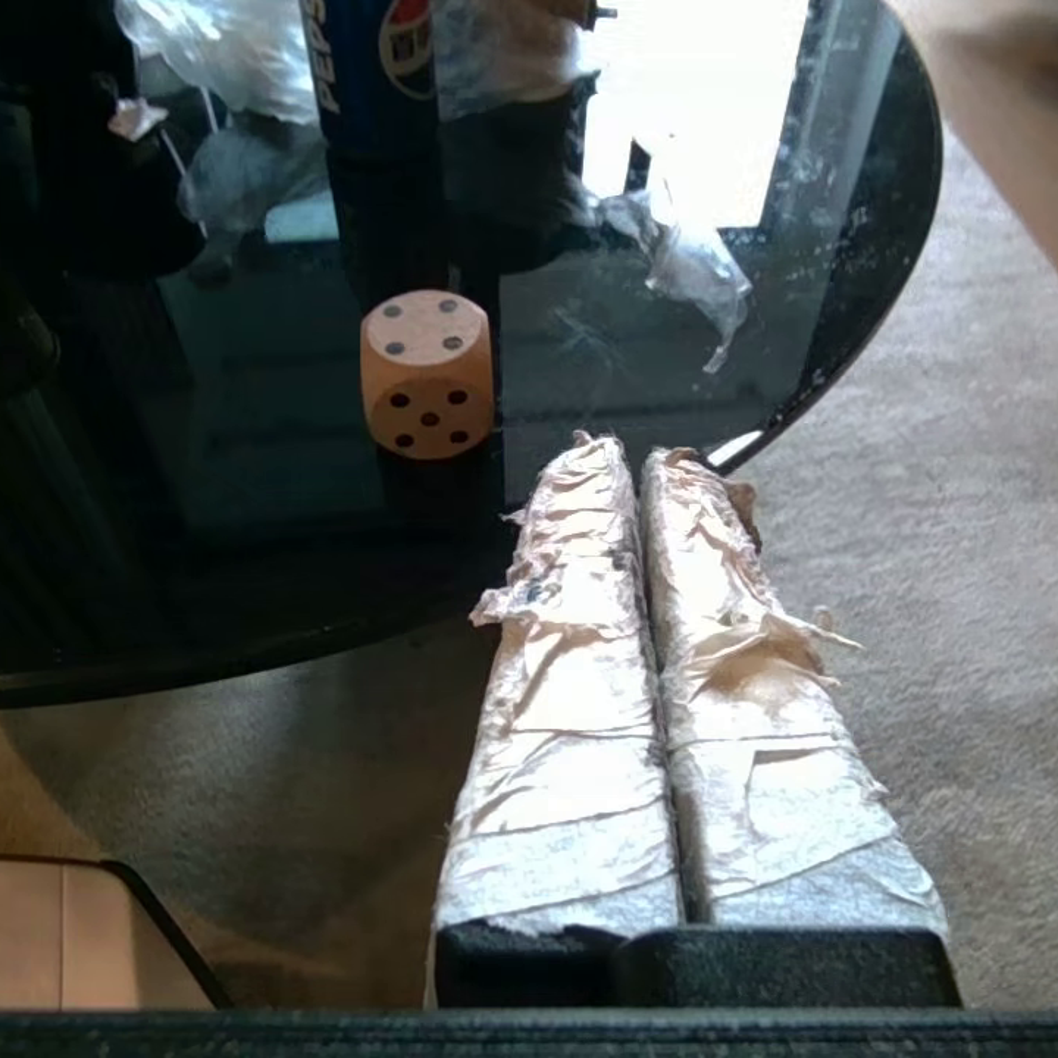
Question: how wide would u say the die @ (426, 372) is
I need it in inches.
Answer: 2.0 in

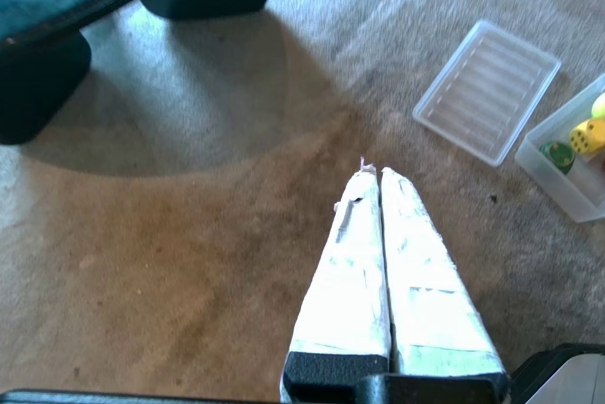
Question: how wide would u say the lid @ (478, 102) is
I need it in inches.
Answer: 7.4 in

